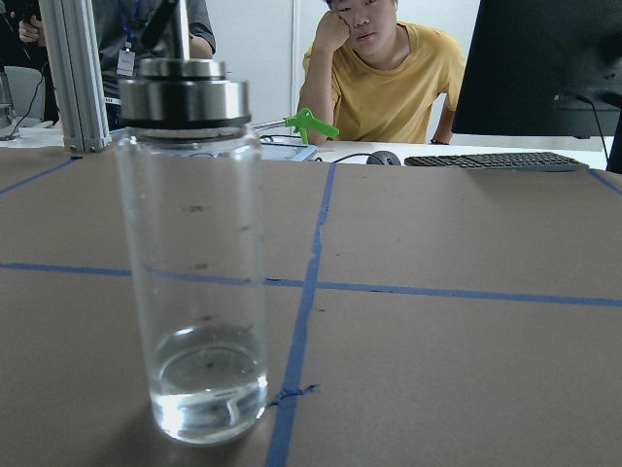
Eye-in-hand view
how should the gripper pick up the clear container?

Grip the body gently, keep it upright.

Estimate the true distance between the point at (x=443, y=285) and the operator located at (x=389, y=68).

110.3 cm

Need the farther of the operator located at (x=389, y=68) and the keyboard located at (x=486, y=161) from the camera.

the operator

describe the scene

A clear bottle with a metallic lid stands on a brown surface marked with blue tape lines. Behind it, a person in a yellow shirt leans their head on one hand near a monitor and keyboard. Another person in dark clothing with a lanyard is partly visible at the left.

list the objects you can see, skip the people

A clear bottle, blue tape lines, a green clamp-like tool, a mouse, a keyboard, a monitor and a metal post.

